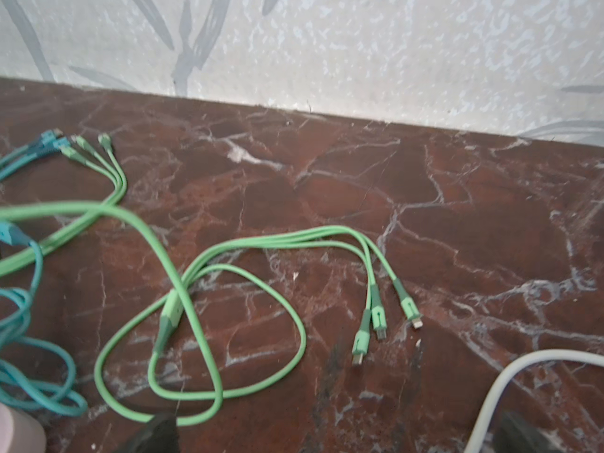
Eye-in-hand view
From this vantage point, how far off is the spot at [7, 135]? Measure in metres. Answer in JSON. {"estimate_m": 0.393}
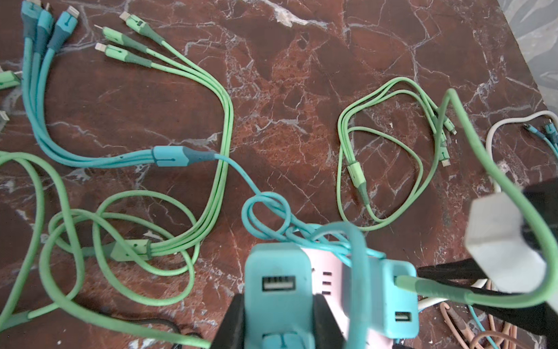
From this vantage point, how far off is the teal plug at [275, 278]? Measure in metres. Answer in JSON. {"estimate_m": 0.085}
